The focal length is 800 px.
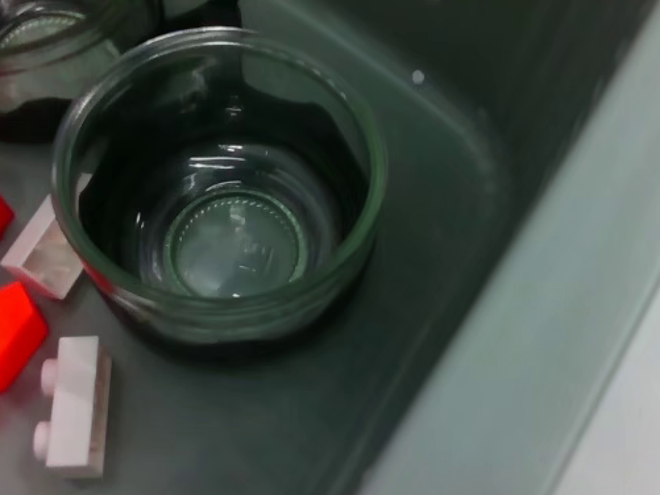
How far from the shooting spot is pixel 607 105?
0.217 ft

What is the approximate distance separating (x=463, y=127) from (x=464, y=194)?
2.3 cm

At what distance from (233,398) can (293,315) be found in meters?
0.041

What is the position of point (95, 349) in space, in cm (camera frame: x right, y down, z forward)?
(-5.7, 2.5, 19.5)

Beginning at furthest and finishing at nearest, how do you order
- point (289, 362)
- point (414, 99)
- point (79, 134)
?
point (414, 99)
point (289, 362)
point (79, 134)

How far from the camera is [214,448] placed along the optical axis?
203mm

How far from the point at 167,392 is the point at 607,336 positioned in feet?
0.541

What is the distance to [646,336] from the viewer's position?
22.4cm

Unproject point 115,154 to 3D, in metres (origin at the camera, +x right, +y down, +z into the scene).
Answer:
(-0.053, -0.023, 0.201)

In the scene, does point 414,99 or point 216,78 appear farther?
point 414,99

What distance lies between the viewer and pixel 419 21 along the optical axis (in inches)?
9.29

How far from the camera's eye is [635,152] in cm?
6.4

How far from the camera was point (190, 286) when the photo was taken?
0.718 feet

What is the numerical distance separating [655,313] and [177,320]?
5.35 inches

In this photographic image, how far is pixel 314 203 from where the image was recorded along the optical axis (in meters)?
0.221

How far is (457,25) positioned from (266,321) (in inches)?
4.17

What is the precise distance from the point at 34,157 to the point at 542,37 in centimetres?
14.4

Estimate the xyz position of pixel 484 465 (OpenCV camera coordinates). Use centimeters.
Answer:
(1.0, 1.5, 5.3)

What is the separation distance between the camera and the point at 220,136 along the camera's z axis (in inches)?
8.61

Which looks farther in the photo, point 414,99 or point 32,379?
point 414,99

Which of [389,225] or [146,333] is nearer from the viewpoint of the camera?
[146,333]

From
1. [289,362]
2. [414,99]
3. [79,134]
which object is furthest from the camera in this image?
[414,99]

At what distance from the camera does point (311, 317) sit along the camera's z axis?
188mm
